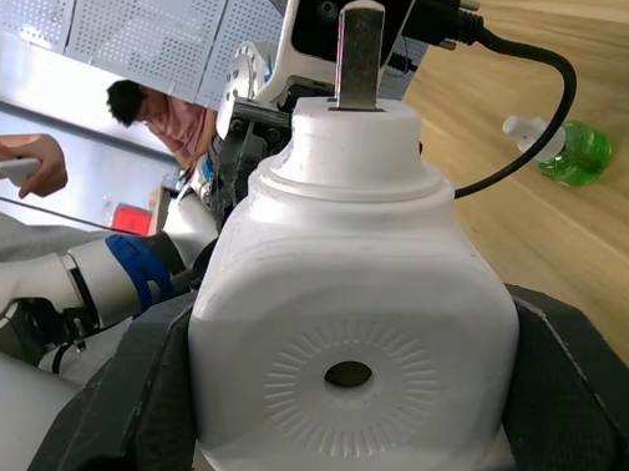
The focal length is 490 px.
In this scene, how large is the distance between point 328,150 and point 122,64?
5.189ft

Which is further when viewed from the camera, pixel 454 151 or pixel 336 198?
pixel 454 151

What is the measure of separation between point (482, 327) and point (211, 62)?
155.4cm

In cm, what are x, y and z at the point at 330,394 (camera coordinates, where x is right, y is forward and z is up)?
(0.3, 8.4, -2.8)

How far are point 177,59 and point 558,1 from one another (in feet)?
4.13

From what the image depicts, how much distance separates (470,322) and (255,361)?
35 mm

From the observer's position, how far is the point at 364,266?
74 mm

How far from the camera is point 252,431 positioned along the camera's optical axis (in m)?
0.09

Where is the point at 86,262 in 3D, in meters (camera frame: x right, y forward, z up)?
(-0.162, 0.340, -0.019)

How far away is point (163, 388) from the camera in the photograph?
0.221 feet

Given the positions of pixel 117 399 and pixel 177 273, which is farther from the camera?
pixel 177 273

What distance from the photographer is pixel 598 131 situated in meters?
0.37

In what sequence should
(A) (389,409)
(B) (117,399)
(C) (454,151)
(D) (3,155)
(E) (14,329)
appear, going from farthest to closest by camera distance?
(D) (3,155), (C) (454,151), (E) (14,329), (A) (389,409), (B) (117,399)

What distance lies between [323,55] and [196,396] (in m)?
0.16

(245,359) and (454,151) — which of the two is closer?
(245,359)

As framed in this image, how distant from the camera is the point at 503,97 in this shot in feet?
1.56

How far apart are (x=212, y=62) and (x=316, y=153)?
1538 mm

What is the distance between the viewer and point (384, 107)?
0.272 feet

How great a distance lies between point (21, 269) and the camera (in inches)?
12.99

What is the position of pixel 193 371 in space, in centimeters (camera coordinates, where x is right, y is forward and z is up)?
(-2.0, 8.1, -2.3)

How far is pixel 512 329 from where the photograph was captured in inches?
3.13

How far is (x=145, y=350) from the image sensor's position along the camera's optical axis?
7.1 cm

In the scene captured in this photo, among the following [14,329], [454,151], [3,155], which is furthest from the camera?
[3,155]
